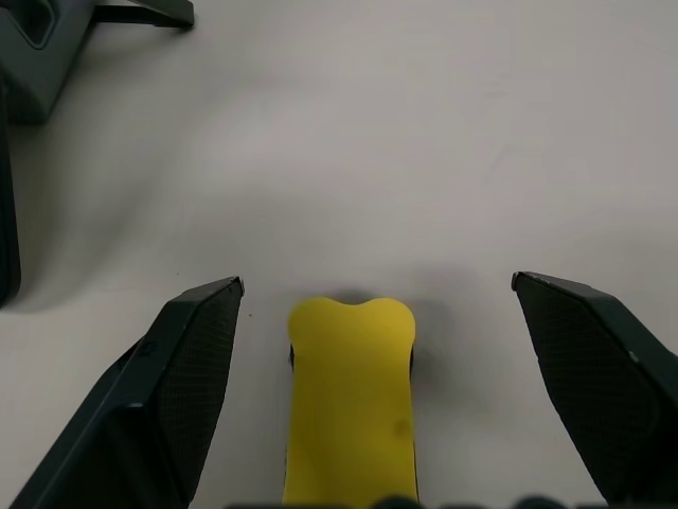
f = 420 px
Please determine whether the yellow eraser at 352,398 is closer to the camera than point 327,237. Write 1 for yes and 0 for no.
1
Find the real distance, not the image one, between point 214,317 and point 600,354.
About 71 millimeters
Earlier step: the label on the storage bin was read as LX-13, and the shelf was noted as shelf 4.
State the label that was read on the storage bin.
LX-13
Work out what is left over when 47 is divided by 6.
A remainder of 5
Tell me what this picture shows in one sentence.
A yellow object with a scalloped top edge lies on a pale surface between two black gripper fingers, with part of a dark grey item at the upper left.
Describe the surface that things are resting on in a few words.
A plain, light-coloured flat surface
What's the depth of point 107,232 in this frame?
About 146 millimeters
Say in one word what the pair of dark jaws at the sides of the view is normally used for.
Gripping
